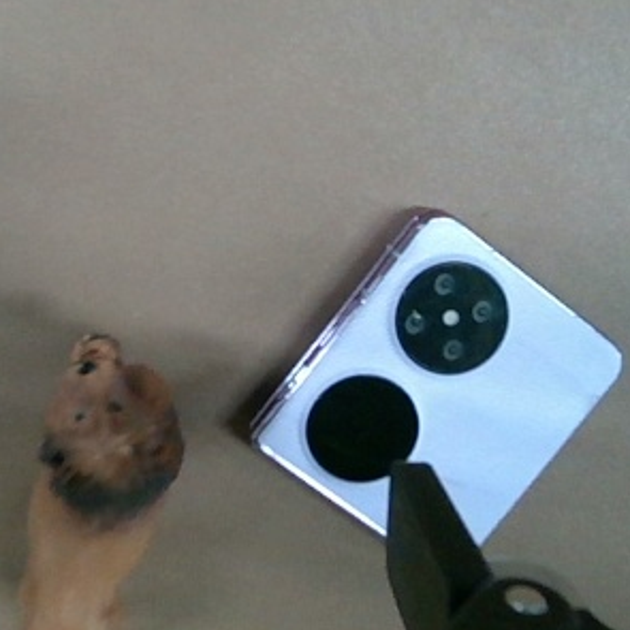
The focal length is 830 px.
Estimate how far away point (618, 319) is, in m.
0.245
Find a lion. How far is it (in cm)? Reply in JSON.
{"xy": [92, 507], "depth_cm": 17.9}
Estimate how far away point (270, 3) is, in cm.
23.1
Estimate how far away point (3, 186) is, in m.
0.234
